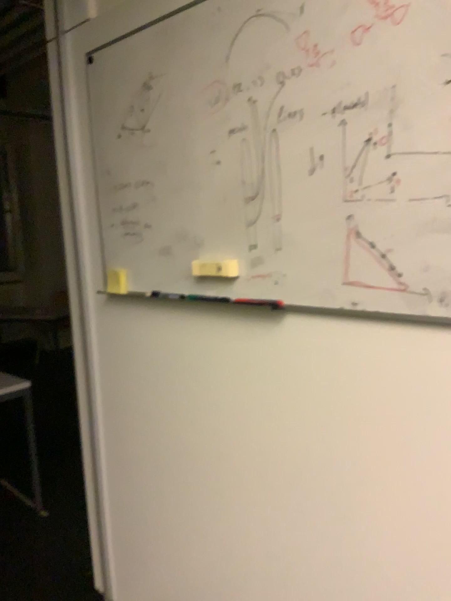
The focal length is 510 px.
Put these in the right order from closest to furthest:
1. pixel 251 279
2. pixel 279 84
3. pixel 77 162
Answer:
1. pixel 279 84
2. pixel 251 279
3. pixel 77 162

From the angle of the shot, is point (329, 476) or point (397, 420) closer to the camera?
point (397, 420)

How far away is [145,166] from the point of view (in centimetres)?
147

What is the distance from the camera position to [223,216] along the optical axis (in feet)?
4.23

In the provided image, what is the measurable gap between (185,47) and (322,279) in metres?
0.70

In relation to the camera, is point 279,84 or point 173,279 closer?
point 279,84

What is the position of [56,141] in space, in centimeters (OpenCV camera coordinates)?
(-58, -53, 176)

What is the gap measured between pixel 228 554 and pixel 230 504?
17 centimetres

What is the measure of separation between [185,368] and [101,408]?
20.8 inches

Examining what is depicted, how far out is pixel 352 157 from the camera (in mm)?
1023

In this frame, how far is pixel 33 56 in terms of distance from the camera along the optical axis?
2.48 metres

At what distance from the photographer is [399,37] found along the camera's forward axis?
93 cm

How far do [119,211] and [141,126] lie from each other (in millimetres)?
271

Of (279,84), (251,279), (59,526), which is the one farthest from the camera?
(59,526)

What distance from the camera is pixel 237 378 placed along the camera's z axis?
1350mm

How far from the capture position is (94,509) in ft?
6.34

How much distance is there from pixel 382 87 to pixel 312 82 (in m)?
0.16

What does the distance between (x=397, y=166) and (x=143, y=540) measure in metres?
1.49

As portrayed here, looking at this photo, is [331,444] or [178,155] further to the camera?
[178,155]

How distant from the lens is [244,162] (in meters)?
1.22

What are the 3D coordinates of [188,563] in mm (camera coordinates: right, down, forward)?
(-117, 860, 1614)

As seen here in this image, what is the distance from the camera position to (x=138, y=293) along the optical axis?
62.0 inches

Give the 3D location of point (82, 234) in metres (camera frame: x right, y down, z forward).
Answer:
(-0.48, -0.20, 1.70)
